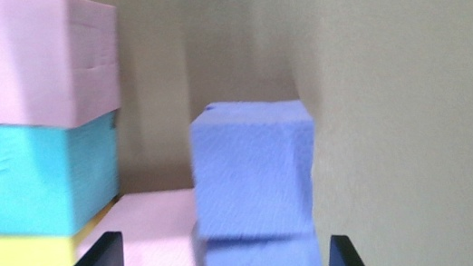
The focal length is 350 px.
**Question:** If only the left half of the picture were kept, would the light blue block near (32, 180) be cropped out?
**Answer:** no

**Question:** Does the left side of the frame lie nearer to the light blue block near (32, 180) than the right side does?
**Answer:** yes

**Question:** If I push the yellow block near (4, 263) from its right side, will it move away from the centre or toward the centre of the photo?
**Answer:** away from the centre

